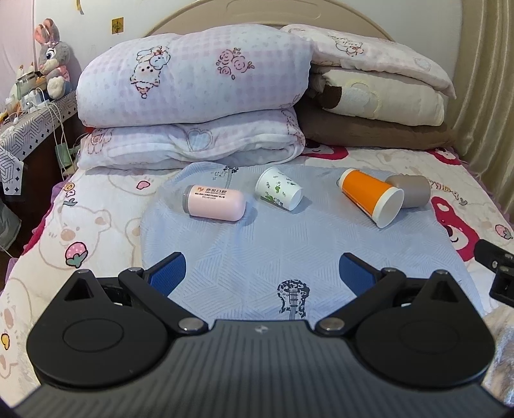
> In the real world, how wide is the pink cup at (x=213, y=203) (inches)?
2.5 inches
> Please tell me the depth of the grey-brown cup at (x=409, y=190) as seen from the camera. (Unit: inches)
17.9 inches
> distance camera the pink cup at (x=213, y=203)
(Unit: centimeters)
44.5 centimeters
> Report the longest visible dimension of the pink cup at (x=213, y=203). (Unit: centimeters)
12.6 centimeters
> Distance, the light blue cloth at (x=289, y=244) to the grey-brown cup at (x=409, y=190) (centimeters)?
29.7 centimeters
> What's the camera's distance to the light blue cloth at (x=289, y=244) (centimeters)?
43.0 centimeters
